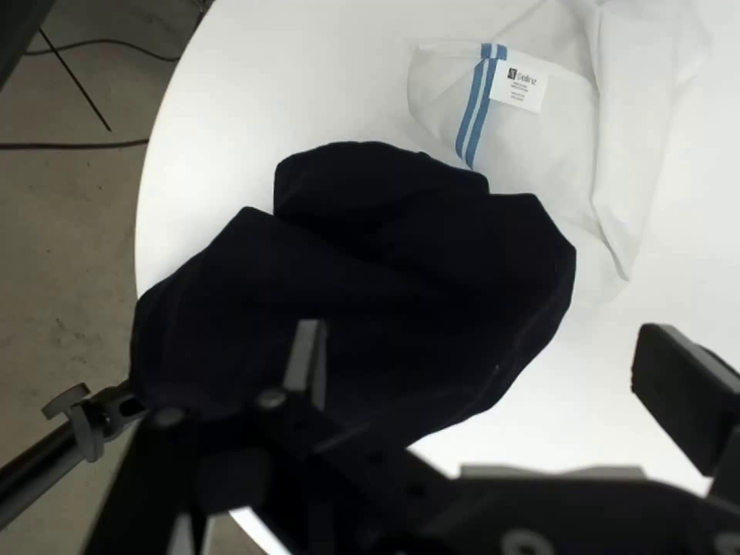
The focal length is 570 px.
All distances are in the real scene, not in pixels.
- measured distance the spot at x=93, y=356 to the spot at x=282, y=120: 3.6 feet
- closer to viewer the spot at x=282, y=120 vs the spot at x=65, y=214: the spot at x=282, y=120
- the spot at x=21, y=371 vs the spot at x=719, y=273 depth delta: 2.8 feet
- camera-to-spot at x=21, y=128 distance: 4.4 feet
